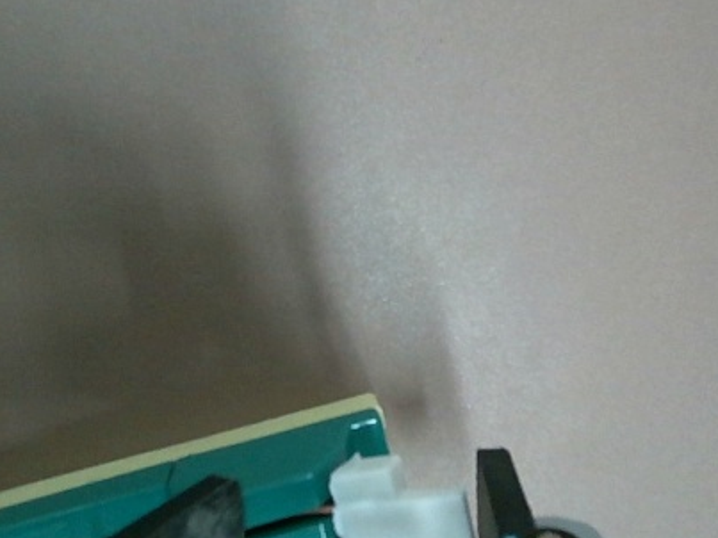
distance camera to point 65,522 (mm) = 161
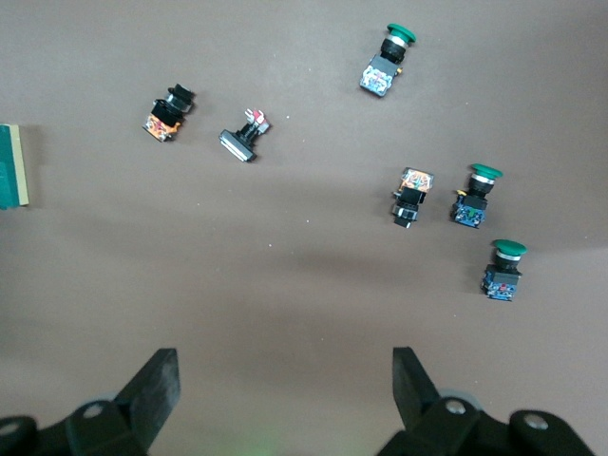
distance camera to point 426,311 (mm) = 540
